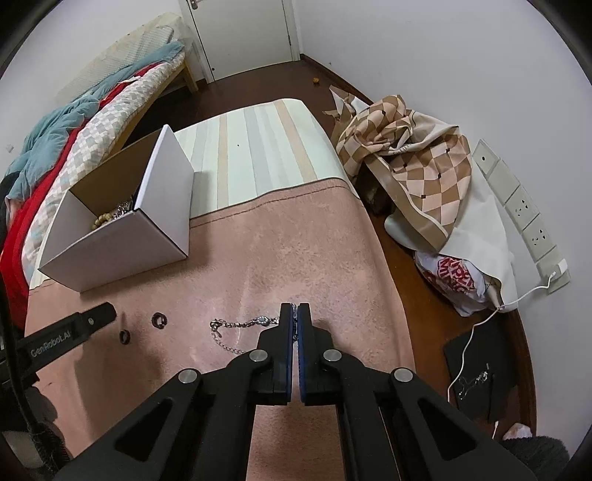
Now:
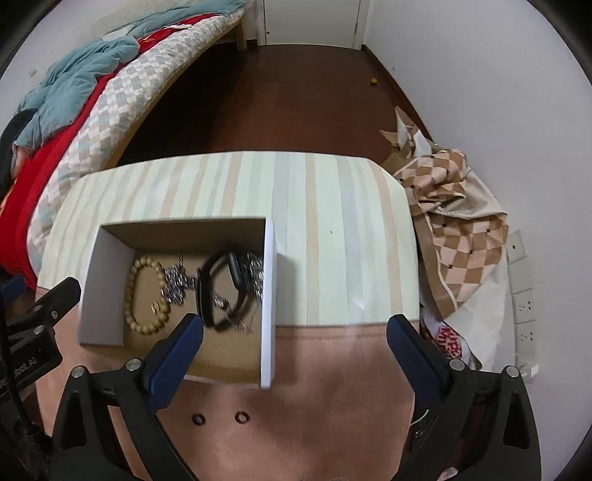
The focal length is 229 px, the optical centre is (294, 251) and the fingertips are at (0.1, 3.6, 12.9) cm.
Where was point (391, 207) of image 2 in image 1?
[288, 112]
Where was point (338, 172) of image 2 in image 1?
[244, 111]
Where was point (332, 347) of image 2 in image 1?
[243, 219]
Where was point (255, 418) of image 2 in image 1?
[172, 317]
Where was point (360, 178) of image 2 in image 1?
[260, 107]
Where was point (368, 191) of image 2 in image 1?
[267, 111]
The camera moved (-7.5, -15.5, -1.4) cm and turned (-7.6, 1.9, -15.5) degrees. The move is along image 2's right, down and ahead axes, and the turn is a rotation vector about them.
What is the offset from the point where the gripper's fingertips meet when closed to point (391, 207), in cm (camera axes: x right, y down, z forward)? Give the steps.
In image 1: (288, 112)
Lens distortion: too large to triangulate
Depth ≈ 24.6 cm
Right of the camera ≈ 11.3 cm
Down from the camera ≈ -5.1 cm
From the fingertips = (right, down, depth) - fingertips = (11.3, -5.1, 24.6) - (0.1, 3.6, 12.9) = (11.2, -8.7, 11.7) cm
If I closed now, would that point be between the fingertips? no
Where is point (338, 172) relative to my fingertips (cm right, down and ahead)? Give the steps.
In image 1: (244, 111)
Lens distortion: too large to triangulate
Depth ≈ 26.8 cm
Right of the camera ≈ 5.5 cm
Down from the camera ≈ -9.8 cm
From the fingertips = (right, down, depth) - fingertips = (5.5, -9.8, 26.8) - (0.1, 3.6, 12.9) = (5.4, -13.4, 13.9) cm
If I closed now, would that point be between the fingertips? no
